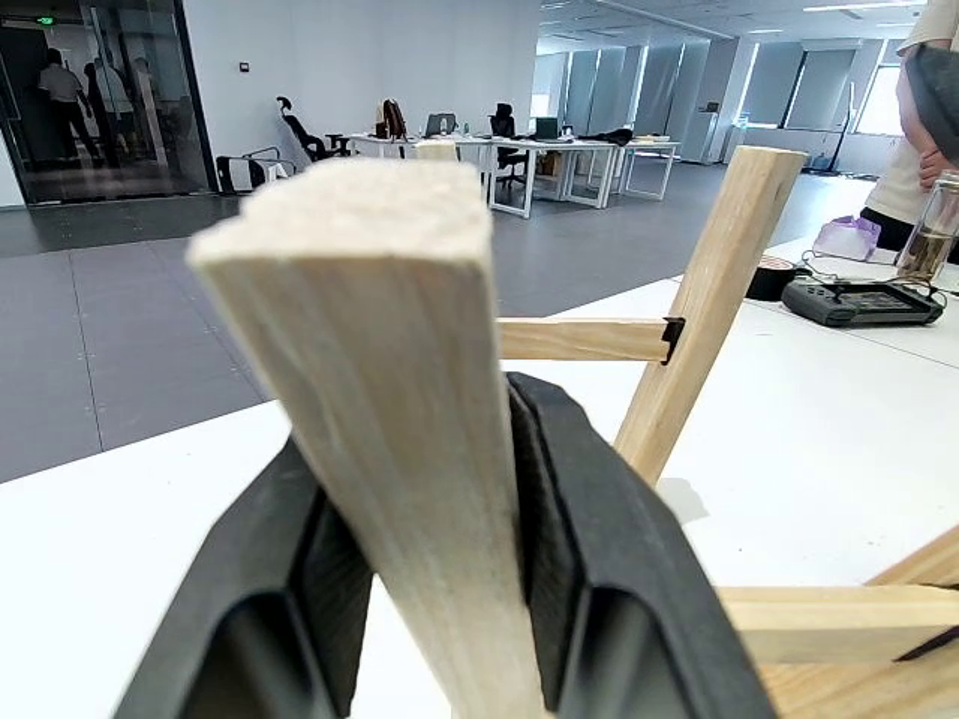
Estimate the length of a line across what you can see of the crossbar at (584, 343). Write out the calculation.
Physical size ≈ 1.9 cm
Edges: (584, 320), (584, 360)
Size in pixels = 360 − 320 = 40 px
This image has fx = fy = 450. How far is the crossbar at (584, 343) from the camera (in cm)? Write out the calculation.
Distance = focal length × physical size / size in pixels = 450 × 1.9 / 40 = 21.4 cm
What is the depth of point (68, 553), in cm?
26.6
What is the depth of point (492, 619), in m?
0.08
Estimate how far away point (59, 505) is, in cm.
29.6
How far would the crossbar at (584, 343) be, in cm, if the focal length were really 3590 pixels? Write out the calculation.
Distance = focal length × physical size / size in pixels = 3590 × 1.9 / 40 = 170.5 cm
